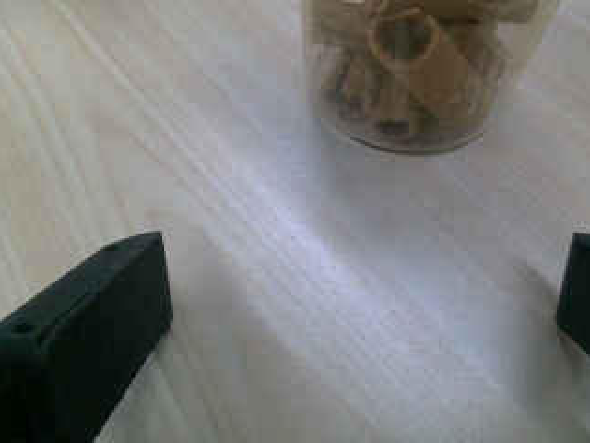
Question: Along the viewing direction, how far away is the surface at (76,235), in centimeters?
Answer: Around 11.1 centimeters.

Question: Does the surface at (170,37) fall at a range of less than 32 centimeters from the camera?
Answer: yep

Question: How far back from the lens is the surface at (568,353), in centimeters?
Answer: 8.8 centimeters or so.

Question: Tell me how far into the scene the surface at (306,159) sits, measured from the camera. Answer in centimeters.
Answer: About 11.7 centimeters.

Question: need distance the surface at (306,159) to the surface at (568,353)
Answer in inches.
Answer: Around 3.3 inches.

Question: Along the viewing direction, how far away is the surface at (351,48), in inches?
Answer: 3.8 inches, roughly.

